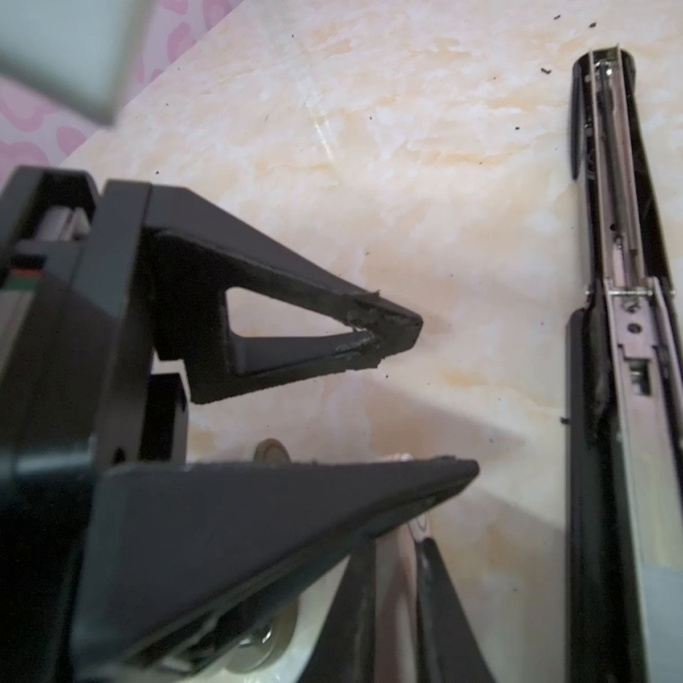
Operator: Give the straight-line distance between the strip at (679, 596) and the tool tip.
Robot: About 2.5 inches
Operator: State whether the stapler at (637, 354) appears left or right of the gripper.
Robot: Right
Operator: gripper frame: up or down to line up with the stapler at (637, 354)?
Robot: Up
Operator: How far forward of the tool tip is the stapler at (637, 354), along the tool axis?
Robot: About 1.4 inches
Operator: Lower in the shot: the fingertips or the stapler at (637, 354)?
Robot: The fingertips
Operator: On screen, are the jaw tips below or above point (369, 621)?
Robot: Above
